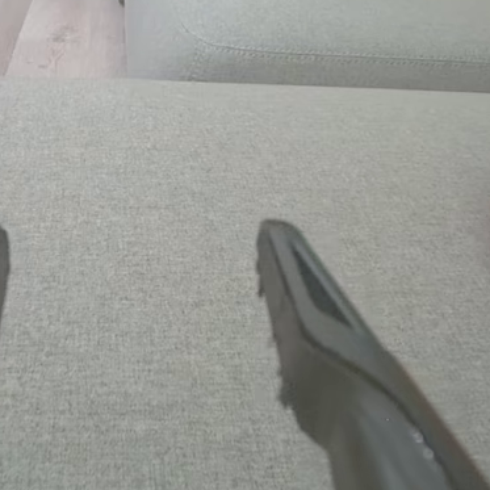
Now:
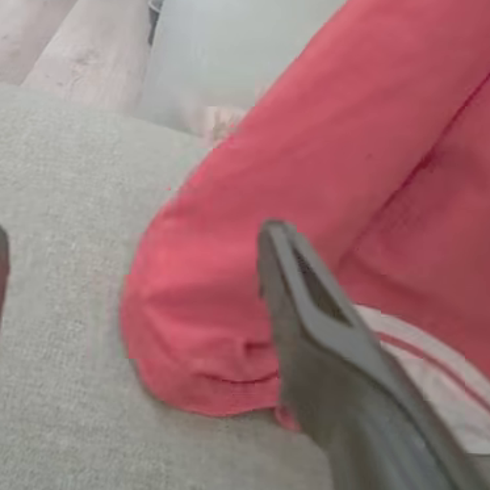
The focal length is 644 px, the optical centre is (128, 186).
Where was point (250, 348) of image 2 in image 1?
hidden
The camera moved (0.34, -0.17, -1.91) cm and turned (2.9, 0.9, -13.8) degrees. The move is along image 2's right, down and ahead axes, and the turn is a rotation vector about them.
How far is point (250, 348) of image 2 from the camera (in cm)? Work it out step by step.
Match in image 1: hidden, so can't triangulate
Depth: about 26.2 cm
